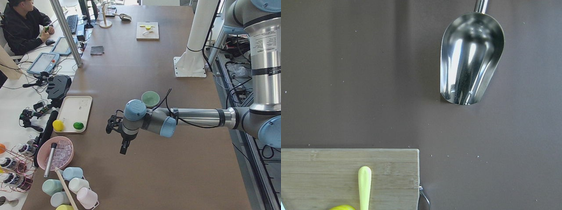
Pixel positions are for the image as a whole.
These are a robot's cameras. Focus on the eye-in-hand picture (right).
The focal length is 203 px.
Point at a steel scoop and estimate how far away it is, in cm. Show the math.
Pixel: (471, 65)
Edge pixels: (441, 51), (501, 54)
Size in the image = sqrt((501 - 441)^2 + (54 - 51)^2) = 60 px
Physical size: about 9.4 cm
Depth = focal length * physical size / size in the image = 203 * 9.4 / 60 = 31.8 cm
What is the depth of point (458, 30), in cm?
32.2
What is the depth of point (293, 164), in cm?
35.9
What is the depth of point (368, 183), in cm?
34.0
